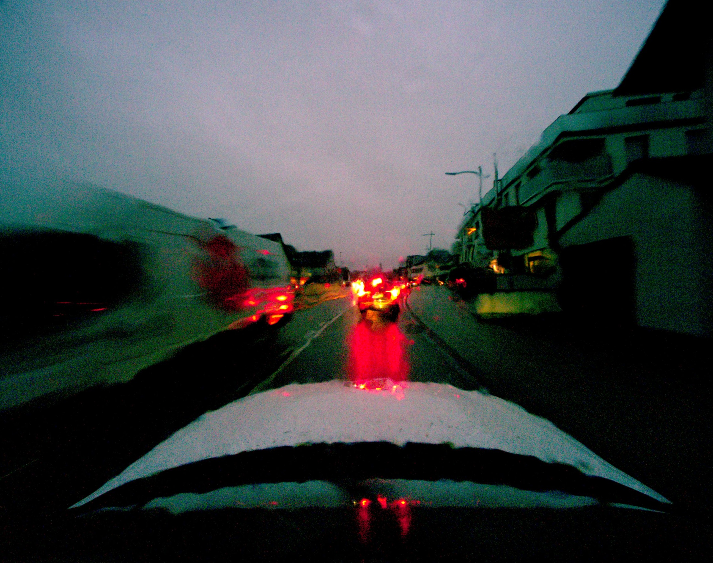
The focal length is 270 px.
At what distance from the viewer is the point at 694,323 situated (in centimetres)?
533

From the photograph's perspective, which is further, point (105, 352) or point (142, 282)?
point (142, 282)

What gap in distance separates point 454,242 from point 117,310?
33.4 ft

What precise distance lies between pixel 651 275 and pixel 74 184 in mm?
10329

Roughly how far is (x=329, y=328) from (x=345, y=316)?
10.2 ft

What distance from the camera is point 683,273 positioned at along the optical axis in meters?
5.50

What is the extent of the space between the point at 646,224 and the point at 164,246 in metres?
9.50

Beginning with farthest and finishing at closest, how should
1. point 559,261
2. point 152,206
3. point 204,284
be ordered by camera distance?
point 559,261 > point 204,284 > point 152,206

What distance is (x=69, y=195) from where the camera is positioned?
293cm

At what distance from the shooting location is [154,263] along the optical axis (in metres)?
3.16

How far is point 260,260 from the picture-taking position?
5.82m

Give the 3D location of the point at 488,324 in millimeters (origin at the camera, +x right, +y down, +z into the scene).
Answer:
(3875, 1340, 8141)

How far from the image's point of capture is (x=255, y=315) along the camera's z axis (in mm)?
5284

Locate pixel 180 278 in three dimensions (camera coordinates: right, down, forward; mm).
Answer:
(-2279, -20, 3357)

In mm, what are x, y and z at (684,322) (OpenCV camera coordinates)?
(6672, 863, 5509)

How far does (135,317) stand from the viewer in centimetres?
258

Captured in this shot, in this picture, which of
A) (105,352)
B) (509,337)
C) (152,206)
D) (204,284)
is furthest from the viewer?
(509,337)

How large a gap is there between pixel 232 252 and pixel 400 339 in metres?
4.42

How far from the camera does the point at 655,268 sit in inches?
238

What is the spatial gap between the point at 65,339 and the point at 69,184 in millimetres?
1848

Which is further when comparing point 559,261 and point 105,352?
point 559,261

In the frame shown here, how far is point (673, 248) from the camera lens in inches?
223

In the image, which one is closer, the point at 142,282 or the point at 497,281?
the point at 142,282
